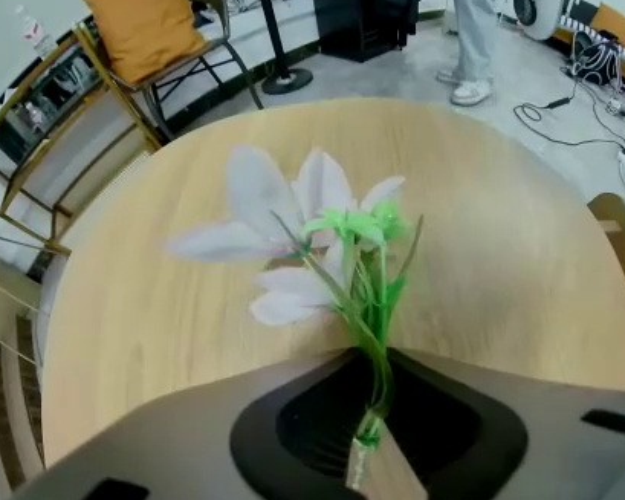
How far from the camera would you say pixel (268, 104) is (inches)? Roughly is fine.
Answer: It's 43 inches away.
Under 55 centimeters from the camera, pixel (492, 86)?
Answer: no
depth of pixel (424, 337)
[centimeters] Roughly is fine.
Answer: 11 centimeters from the camera.
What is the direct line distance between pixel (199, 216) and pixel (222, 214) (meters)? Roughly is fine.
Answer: It comes to 0.02 meters.
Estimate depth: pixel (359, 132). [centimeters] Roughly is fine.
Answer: 18 centimeters or so.
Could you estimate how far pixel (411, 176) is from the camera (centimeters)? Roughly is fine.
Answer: It's about 15 centimeters away.
